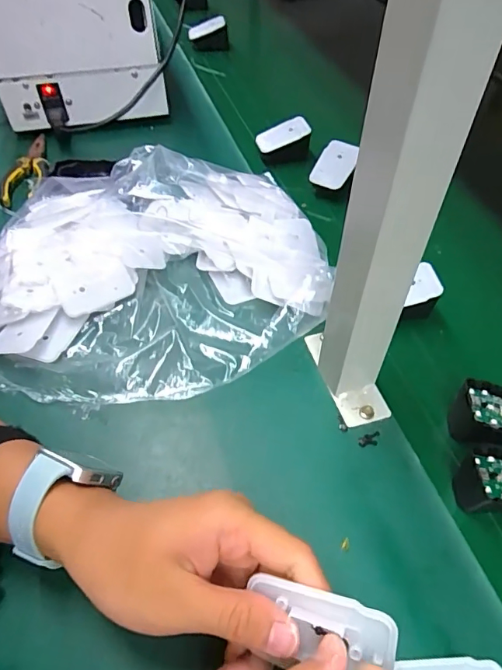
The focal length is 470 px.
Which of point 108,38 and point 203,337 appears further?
point 108,38

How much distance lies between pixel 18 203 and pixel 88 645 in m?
0.471

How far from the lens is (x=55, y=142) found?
665 millimetres

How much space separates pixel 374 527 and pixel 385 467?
0.048 meters

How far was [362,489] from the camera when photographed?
1.107ft

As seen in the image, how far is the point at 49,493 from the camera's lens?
254 millimetres

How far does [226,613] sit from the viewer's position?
0.649ft

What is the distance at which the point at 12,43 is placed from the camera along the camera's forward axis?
23.13 inches

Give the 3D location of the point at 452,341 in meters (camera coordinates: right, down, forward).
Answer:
(0.191, 0.007, 0.441)

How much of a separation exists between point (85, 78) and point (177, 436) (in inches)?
20.13

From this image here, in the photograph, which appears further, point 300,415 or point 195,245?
point 195,245

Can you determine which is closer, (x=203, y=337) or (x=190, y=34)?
(x=203, y=337)

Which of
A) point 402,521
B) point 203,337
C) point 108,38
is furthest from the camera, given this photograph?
point 108,38

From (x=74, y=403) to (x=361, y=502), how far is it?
23.9 centimetres

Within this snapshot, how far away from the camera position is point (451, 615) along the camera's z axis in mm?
277

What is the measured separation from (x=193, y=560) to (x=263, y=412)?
17.6 centimetres

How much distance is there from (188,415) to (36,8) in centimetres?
52.2

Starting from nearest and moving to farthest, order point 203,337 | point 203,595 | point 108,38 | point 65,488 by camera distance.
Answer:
1. point 203,595
2. point 65,488
3. point 203,337
4. point 108,38

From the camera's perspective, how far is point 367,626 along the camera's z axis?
0.191 metres

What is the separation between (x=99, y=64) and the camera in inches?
24.53

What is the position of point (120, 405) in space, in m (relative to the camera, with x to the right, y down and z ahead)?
(-0.106, 0.058, 0.378)

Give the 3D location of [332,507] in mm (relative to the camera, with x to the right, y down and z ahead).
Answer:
(60, 126, 331)

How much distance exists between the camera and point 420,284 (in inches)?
17.21
